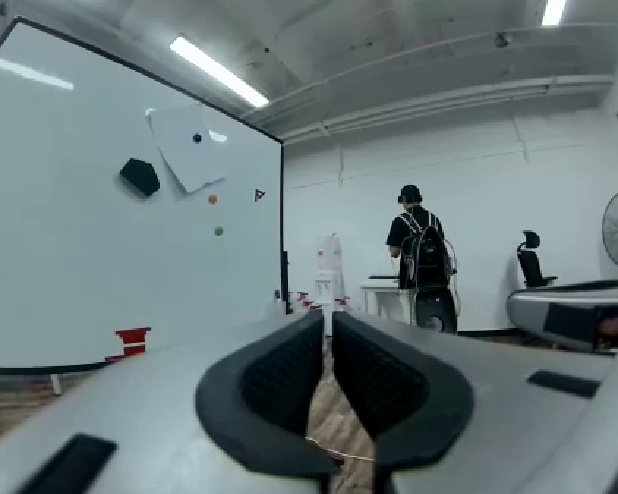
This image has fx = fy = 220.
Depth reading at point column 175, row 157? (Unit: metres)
0.66 metres
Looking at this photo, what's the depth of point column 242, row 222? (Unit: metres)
0.91 metres
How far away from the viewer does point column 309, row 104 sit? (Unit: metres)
3.07 metres
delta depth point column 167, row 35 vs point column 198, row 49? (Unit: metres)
0.37 metres
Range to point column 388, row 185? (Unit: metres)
2.85 metres
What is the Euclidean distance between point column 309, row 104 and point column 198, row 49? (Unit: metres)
2.03 metres
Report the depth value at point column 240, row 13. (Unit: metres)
1.67 metres
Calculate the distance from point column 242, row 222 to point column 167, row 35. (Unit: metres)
3.05 metres
